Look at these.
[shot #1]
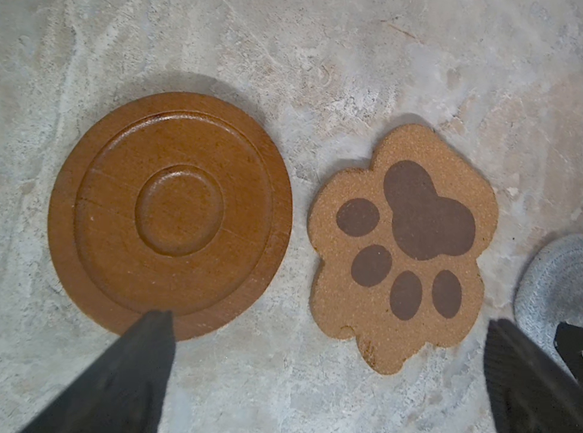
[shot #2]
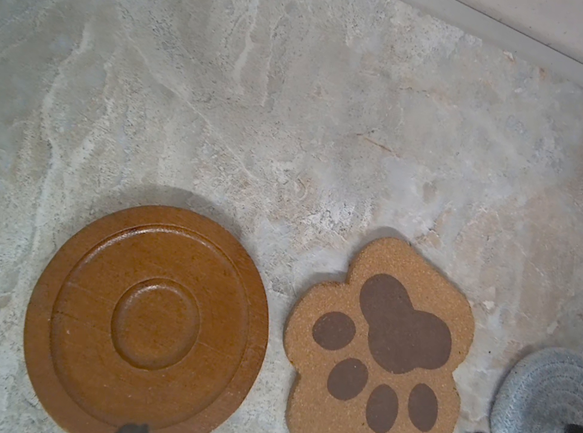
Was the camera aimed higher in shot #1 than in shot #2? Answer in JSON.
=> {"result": "no"}
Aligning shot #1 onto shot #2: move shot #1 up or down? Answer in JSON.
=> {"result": "down"}
